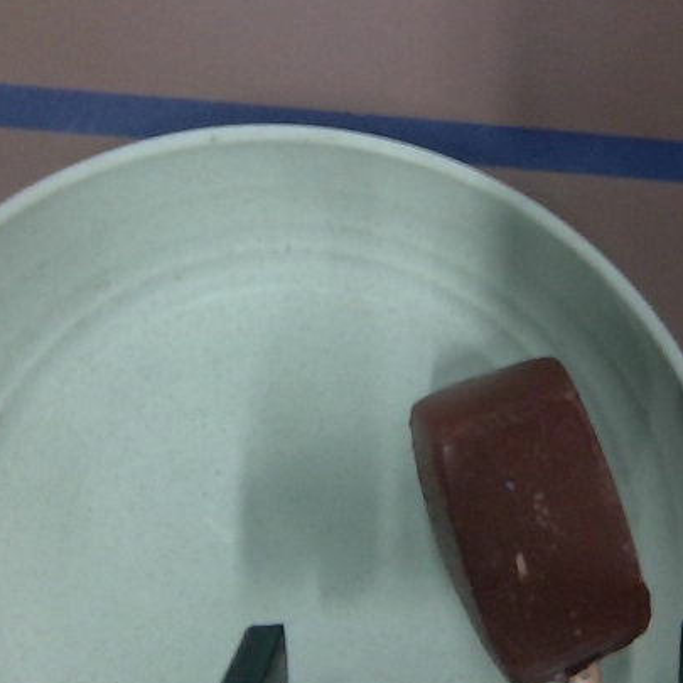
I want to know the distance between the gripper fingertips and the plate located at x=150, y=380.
about 95 millimeters
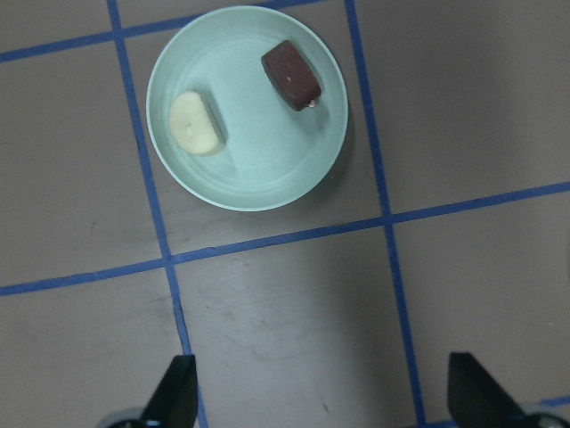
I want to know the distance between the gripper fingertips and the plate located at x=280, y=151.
about 301 millimeters
